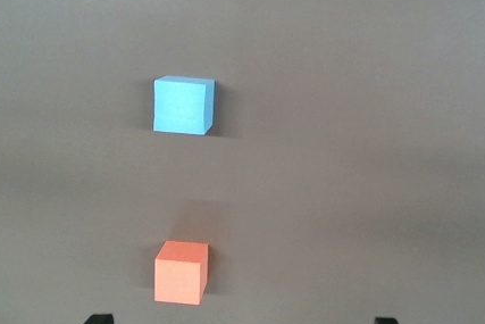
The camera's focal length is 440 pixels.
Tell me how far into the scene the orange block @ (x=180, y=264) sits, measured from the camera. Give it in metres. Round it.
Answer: The camera is separated from the orange block @ (x=180, y=264) by 0.57m.
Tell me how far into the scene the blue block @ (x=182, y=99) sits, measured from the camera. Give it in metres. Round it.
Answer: The camera is separated from the blue block @ (x=182, y=99) by 0.51m.
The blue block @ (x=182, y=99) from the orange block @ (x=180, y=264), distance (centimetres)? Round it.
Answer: The blue block @ (x=182, y=99) and the orange block @ (x=180, y=264) sit about 21cm from each other.
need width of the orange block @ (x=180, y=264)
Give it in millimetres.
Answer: To grasp the orange block @ (x=180, y=264), the gripper must open about 68mm.
